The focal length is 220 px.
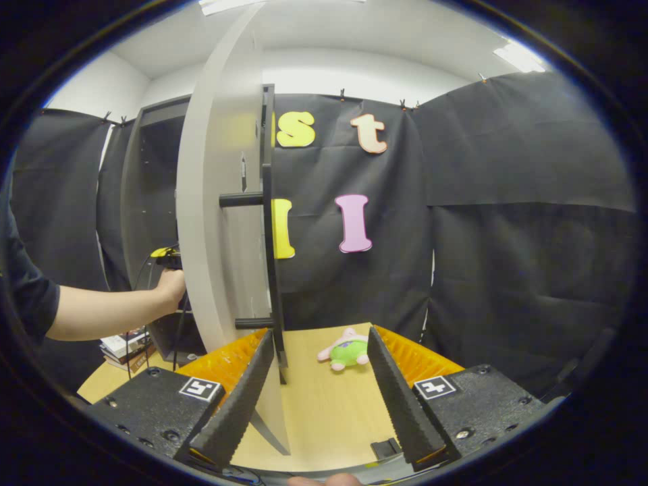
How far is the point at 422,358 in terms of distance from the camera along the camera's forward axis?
9.1cm

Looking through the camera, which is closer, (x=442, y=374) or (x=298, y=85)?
(x=442, y=374)

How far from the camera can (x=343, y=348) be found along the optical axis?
1.765 feet

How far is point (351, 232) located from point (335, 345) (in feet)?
1.78

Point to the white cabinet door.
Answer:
(212, 236)

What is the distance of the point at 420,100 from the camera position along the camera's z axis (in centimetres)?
90.2

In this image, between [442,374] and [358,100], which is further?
[358,100]

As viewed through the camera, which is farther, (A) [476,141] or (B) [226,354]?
(A) [476,141]

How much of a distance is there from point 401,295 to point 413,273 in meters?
0.14

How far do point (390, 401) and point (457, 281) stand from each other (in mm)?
974

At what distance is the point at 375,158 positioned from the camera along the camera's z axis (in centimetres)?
95.6

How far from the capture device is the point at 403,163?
3.182ft

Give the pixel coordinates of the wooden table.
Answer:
(327, 412)

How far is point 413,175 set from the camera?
3.170 ft

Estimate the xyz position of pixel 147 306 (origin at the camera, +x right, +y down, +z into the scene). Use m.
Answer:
(-0.265, 0.108, 0.230)

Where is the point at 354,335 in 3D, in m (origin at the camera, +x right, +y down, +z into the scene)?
(0.099, 0.325, 0.615)

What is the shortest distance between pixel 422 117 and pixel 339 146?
504mm

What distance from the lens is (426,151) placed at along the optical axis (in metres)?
0.92

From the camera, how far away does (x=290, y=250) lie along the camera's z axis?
2.911 feet
